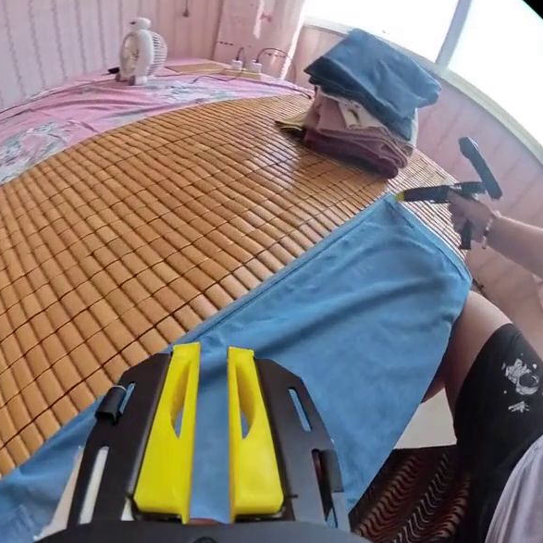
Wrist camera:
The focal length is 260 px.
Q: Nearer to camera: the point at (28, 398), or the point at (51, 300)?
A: point at (28, 398)
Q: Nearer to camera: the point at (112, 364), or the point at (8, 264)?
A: point at (112, 364)
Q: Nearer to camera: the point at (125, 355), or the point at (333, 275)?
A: point at (125, 355)
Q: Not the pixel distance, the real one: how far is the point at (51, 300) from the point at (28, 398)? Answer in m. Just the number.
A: 0.139
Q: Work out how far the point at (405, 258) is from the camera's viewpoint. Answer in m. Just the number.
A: 0.488
